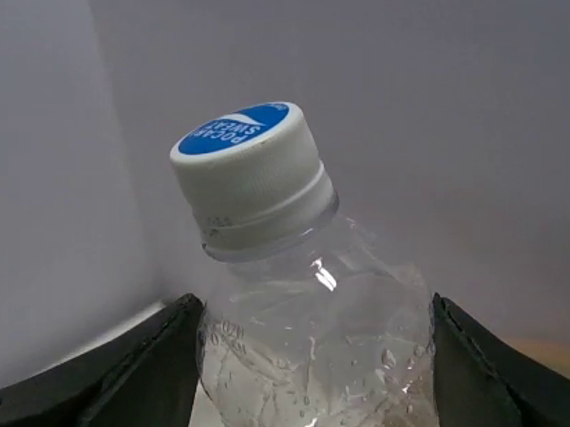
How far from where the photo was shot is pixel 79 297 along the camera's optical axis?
3.031 feet

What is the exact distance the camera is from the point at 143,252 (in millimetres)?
990

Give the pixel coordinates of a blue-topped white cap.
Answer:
(255,181)

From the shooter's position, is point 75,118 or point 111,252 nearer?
point 75,118

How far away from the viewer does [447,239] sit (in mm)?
525

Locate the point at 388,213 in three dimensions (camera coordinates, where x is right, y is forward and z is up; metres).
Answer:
(0.110, 0.568, 0.000)

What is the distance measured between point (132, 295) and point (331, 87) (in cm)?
61.1

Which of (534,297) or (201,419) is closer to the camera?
(534,297)

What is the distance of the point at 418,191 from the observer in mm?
528

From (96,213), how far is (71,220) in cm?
4.1

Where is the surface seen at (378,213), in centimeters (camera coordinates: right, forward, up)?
(10.1, 57.8, 0.0)

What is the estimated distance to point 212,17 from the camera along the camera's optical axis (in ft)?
2.115

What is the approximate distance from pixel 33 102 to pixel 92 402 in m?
0.798

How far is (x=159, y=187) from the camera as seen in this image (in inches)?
35.22

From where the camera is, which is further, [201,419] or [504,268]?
[201,419]

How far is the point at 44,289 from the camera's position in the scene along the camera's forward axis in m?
0.877

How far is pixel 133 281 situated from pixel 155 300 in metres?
0.059

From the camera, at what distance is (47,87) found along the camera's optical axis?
802mm
